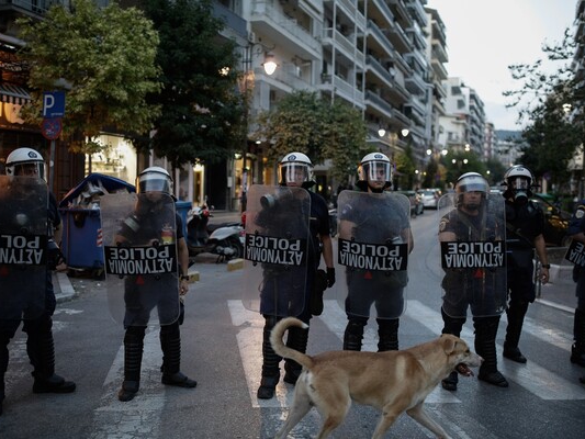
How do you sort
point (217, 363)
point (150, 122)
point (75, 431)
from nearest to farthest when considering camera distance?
1. point (75, 431)
2. point (217, 363)
3. point (150, 122)

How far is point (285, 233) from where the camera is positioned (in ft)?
17.1

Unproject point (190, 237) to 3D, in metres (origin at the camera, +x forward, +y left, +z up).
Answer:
(14.30, 2.34, -0.41)

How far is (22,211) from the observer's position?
4772mm

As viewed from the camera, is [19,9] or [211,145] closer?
[19,9]

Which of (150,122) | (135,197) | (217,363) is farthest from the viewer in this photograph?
(150,122)

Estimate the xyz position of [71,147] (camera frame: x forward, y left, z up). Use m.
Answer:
(15.67, 5.56, 1.81)

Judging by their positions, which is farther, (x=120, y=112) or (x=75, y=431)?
(x=120, y=112)

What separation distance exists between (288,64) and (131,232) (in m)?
33.8

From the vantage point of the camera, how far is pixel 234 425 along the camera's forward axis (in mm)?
4379

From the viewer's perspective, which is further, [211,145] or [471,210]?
[211,145]

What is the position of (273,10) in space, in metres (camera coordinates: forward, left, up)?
(33.99, 1.01, 11.35)

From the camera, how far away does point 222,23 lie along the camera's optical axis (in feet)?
66.5

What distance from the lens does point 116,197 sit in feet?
16.2

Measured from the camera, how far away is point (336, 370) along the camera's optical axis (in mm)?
3772

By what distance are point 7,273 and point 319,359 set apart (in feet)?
8.34

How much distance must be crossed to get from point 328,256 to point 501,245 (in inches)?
59.2

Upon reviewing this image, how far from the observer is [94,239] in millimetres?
11250

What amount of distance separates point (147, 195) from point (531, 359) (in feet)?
13.9

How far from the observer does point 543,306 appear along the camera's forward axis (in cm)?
996

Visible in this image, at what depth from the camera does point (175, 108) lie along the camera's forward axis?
19.7 metres

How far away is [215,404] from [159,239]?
1367mm

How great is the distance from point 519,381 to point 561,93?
1456 centimetres
